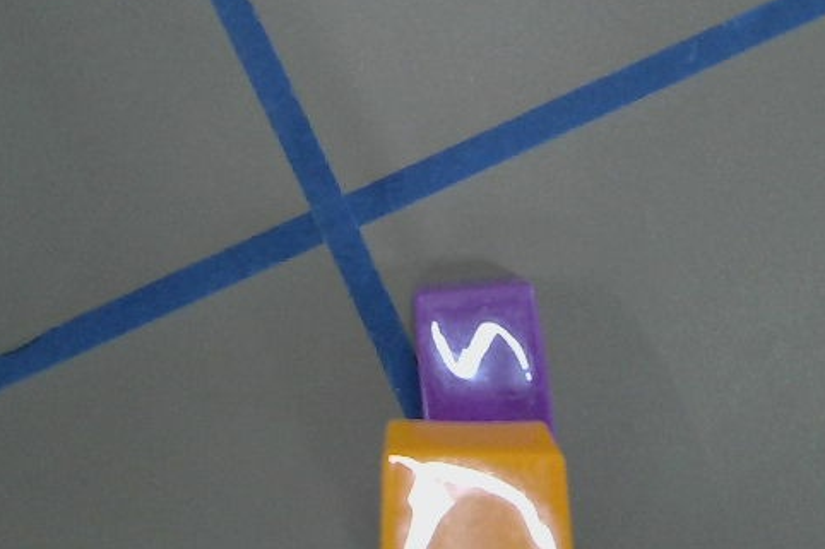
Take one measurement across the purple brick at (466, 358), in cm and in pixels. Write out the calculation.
Real size ≈ 3.1 cm
Edges: (418, 363), (544, 351)
Size in pixels = √((544 - 418)² + (363 - 351)²) = 127 px
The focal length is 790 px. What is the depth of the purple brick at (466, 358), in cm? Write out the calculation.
Distance from the camera = focal length × real size / size in pixels = 790 × 3.1 / 127 = 19.3 cm
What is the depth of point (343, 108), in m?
0.223
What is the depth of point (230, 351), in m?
0.223
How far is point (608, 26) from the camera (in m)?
0.222
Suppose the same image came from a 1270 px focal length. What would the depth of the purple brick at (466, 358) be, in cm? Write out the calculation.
Distance from the camera = focal length × real size / size in pixels = 1270 × 3.1 / 127 = 31.0 cm
